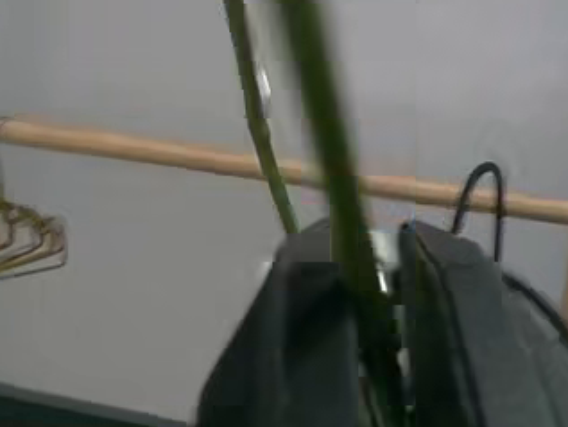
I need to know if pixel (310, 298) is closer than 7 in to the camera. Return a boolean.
True
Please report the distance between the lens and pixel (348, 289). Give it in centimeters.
Depth: 7.4 cm.
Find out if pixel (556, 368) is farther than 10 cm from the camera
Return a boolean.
False
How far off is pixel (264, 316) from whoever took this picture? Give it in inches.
2.9 in from the camera.
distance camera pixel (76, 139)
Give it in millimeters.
About 719 mm.
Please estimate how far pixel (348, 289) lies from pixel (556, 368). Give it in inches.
The distance is about 0.9 in.
